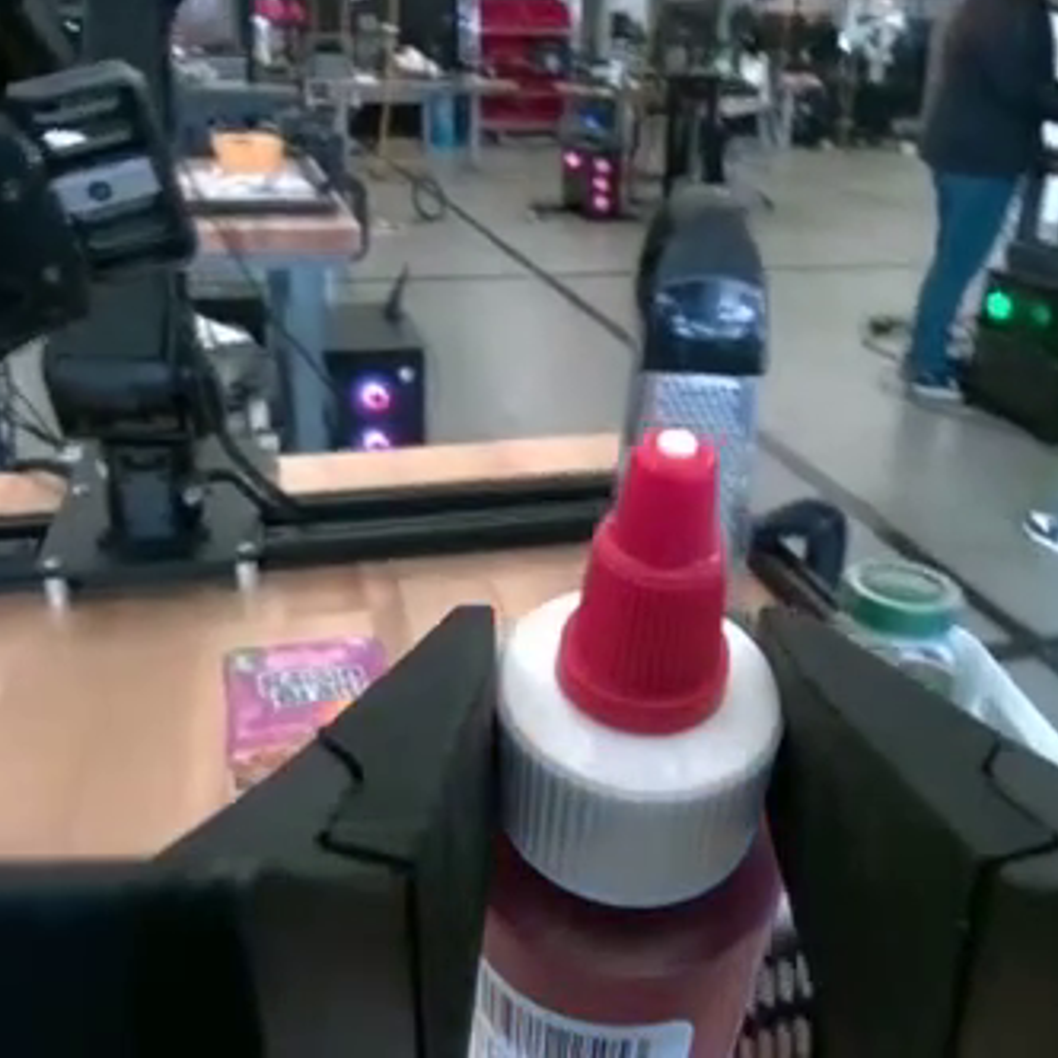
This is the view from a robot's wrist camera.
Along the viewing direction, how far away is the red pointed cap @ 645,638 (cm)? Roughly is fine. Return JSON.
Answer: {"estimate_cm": 8}
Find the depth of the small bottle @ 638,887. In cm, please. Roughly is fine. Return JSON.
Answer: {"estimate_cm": 9}
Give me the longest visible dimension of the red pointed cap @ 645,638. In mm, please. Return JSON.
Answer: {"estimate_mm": 24}
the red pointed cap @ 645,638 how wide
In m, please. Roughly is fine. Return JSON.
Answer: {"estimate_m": 0.01}
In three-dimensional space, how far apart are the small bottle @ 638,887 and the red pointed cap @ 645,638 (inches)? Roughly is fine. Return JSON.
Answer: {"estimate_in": 1}
